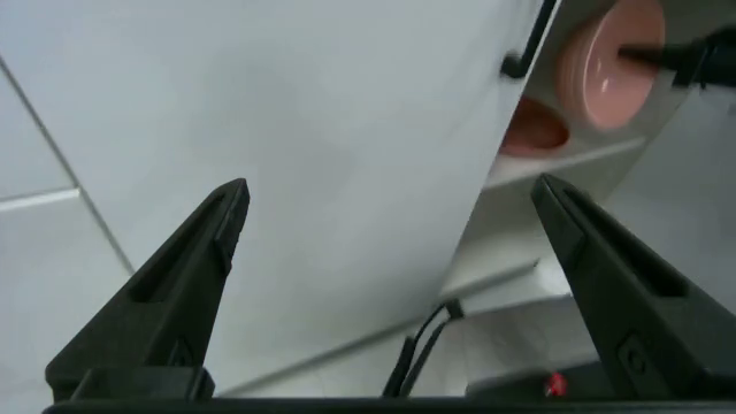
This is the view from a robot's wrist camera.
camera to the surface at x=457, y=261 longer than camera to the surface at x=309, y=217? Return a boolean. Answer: true
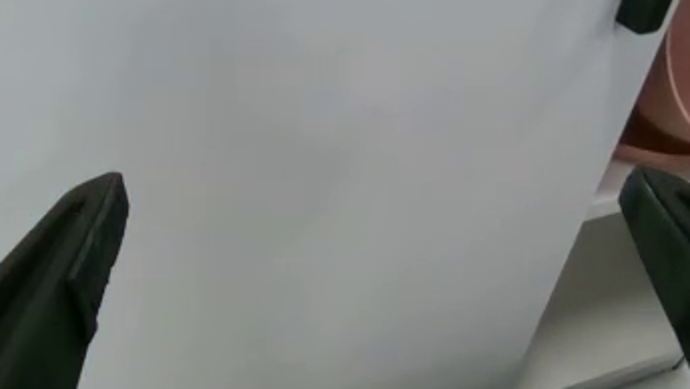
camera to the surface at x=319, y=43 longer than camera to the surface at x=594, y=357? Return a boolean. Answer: false
